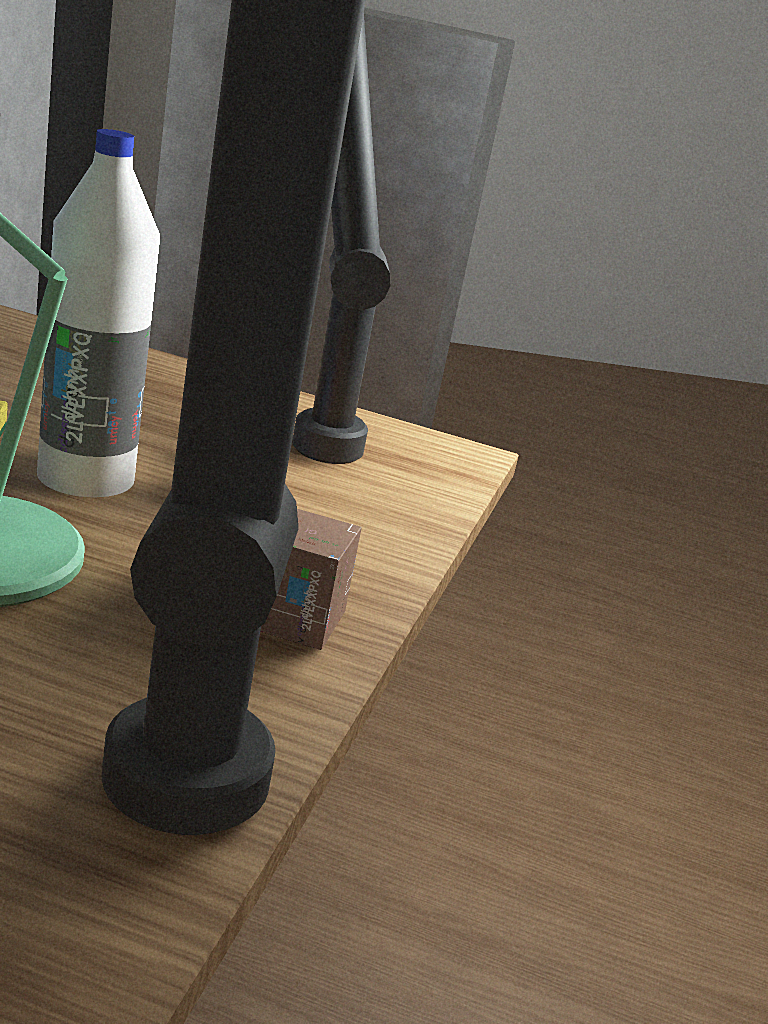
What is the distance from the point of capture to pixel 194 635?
653mm

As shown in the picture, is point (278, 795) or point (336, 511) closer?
point (278, 795)

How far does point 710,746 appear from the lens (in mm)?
2000

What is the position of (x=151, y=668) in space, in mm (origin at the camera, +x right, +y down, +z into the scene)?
(-136, 92, 700)

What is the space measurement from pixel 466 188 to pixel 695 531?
969 millimetres

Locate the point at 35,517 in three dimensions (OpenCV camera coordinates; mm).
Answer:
(-286, 5, 982)

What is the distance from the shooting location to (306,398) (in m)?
1.398

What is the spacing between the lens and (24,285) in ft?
8.887

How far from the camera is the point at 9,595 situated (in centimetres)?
88.0

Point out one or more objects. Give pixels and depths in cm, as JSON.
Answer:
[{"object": "bottle", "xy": [99, 328], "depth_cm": 100.4}]

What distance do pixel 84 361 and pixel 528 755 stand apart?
1115 mm

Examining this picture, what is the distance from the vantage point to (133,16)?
3263 millimetres

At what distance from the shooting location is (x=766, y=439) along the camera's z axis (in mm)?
3529

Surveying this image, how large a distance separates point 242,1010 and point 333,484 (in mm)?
615

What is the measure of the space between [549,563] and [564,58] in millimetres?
1736

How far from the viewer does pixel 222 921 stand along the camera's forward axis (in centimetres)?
65.1

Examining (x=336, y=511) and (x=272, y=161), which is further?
(x=336, y=511)

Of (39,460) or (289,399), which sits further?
(39,460)
